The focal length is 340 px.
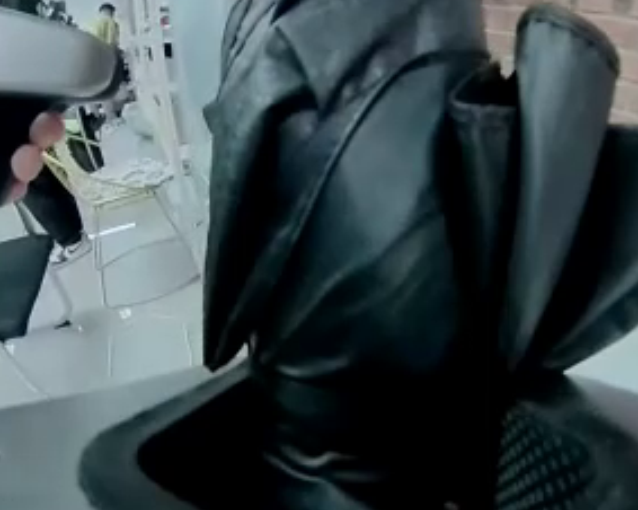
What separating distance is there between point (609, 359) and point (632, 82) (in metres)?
0.512

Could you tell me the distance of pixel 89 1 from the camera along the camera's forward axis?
3755 mm

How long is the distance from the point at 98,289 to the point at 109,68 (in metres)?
1.646

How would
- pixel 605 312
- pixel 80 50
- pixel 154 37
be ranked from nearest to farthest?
pixel 605 312
pixel 80 50
pixel 154 37

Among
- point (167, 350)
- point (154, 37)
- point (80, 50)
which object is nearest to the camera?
point (80, 50)

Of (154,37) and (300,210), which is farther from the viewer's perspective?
(154,37)

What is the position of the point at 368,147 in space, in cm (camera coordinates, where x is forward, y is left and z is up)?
(6.3, -0.9, 2.0)

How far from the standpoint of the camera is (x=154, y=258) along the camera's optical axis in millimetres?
1631

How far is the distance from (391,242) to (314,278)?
18mm

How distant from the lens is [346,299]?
7.1cm

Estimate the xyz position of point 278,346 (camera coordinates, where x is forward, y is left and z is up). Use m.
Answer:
(0.080, 0.009, -0.021)

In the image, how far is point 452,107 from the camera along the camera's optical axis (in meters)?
0.059

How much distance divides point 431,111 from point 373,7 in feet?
0.085

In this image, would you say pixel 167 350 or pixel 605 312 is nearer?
pixel 605 312

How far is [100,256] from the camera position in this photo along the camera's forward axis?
1.637 m

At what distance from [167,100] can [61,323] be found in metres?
1.025

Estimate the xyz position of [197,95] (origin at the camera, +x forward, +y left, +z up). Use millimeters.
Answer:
(703, 283, 345)

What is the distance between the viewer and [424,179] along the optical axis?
0.204 feet

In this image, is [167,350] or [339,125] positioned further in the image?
[167,350]

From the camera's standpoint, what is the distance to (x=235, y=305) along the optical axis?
8.0 centimetres

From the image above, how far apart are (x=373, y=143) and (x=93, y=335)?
5.071 feet

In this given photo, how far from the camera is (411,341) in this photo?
0.231 ft

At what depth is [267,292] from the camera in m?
0.077
